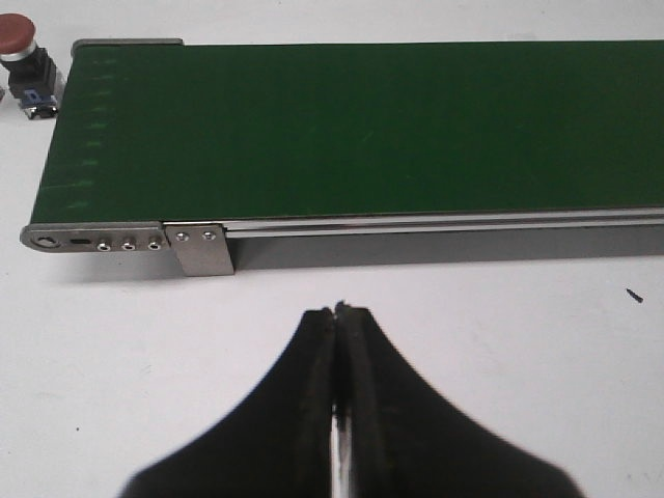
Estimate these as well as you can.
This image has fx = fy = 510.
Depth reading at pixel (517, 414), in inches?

13 in.

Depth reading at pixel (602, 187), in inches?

13 in.

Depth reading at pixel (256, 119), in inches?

14 in.

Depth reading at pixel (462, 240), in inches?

15 in.

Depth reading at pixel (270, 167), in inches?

13 in.

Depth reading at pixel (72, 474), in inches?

12 in.

